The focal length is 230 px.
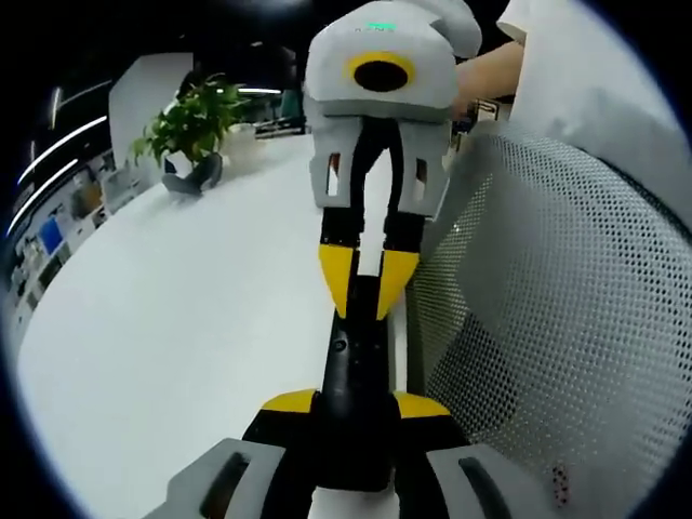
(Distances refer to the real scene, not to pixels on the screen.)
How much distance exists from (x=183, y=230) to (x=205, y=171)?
26.1cm

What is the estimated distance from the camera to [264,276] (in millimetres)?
212

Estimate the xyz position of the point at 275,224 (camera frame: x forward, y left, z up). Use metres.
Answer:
(0.291, 0.112, 0.071)

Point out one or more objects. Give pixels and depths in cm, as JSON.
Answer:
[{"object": "white table", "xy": [173, 324], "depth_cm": 16.1}, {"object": "potted plant", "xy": [189, 124], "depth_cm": 35.3}, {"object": "slim black remote control", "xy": [355, 362], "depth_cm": 12.8}]

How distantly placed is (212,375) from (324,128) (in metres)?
0.187

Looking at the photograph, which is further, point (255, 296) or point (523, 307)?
point (255, 296)

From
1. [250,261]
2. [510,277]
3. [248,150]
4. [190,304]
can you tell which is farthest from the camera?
[248,150]

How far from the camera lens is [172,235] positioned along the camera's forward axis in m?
0.292

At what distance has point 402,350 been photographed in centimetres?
15.7

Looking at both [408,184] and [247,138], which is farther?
[247,138]

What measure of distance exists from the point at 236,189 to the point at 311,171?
0.394 metres

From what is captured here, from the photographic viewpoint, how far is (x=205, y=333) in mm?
158

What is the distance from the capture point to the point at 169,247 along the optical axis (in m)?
0.263

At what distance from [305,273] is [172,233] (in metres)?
0.296

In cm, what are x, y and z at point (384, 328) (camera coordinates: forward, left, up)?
(15.1, -1.8, -3.5)

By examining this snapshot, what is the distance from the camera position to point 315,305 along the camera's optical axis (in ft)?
0.606

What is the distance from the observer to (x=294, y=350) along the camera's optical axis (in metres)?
0.152

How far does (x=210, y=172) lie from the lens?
447 millimetres
